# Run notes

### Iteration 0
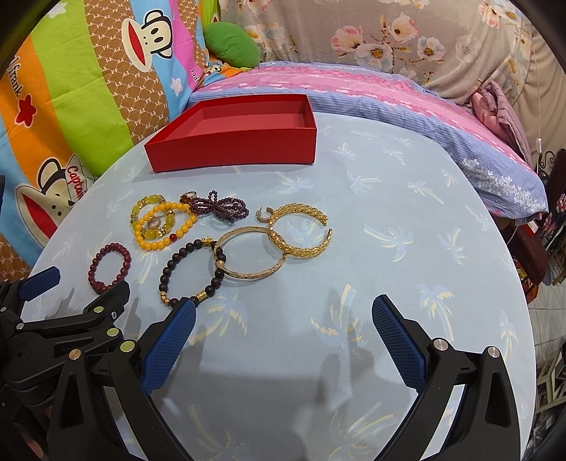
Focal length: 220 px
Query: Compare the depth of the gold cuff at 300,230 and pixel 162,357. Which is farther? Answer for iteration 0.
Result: The gold cuff at 300,230.
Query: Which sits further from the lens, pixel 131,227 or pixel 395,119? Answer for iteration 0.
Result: Pixel 395,119.

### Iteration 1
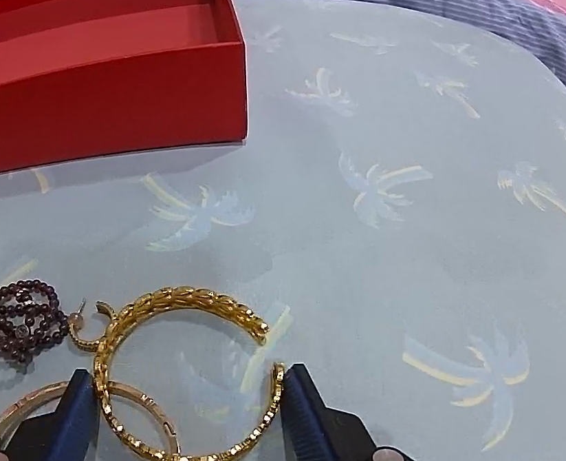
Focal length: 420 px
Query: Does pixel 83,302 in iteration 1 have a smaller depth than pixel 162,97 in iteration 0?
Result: Yes.
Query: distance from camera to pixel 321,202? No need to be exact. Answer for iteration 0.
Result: About 0.23 m.
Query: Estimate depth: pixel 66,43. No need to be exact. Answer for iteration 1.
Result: About 0.30 m.
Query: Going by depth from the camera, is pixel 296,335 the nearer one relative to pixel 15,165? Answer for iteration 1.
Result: Yes.
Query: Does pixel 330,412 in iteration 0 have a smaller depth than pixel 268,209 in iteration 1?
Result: Yes.
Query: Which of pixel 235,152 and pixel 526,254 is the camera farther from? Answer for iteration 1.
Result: Pixel 235,152.
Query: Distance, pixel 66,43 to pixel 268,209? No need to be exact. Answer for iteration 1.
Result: About 0.26 m.
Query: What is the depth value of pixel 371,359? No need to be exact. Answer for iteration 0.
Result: About 0.12 m.
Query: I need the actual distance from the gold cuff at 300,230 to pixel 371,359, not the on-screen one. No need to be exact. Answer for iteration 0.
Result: About 0.13 m.
